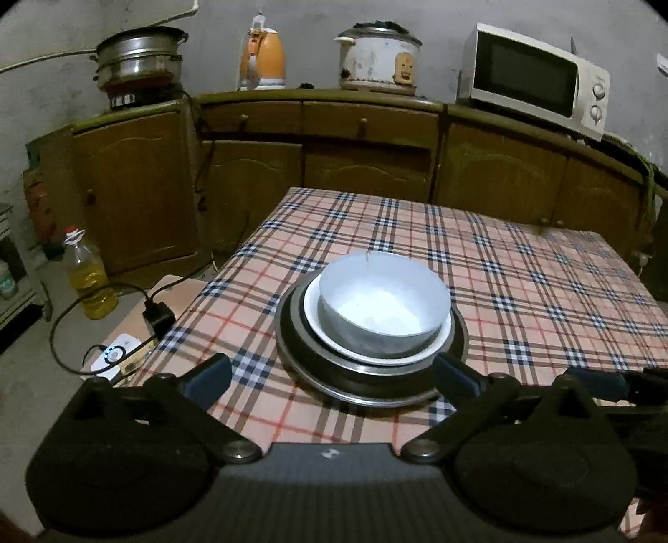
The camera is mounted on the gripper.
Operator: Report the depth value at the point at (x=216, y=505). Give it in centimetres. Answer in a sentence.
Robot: The point at (x=216, y=505) lies at roughly 4.2 cm from the camera.
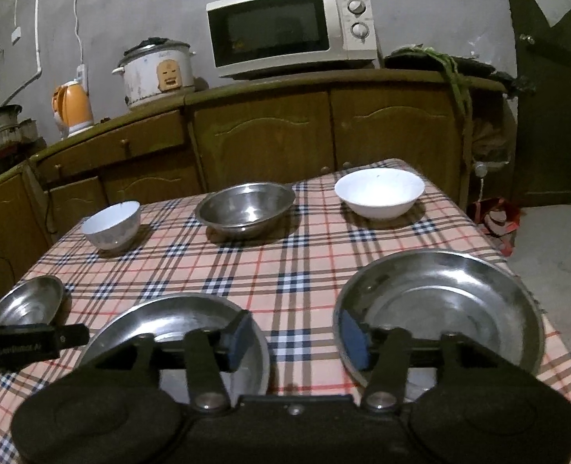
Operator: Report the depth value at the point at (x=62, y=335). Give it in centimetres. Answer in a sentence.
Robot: The point at (x=62, y=335) lies at roughly 15.4 cm from the camera.
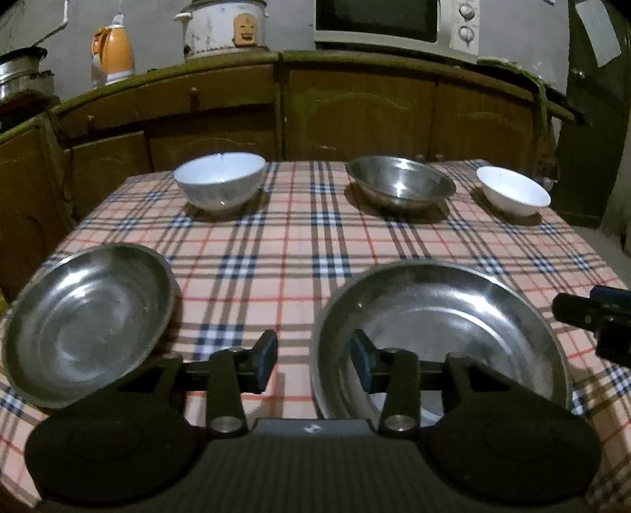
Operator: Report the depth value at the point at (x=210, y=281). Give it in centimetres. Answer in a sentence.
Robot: The point at (x=210, y=281) lies at roughly 28.9 cm from the camera.
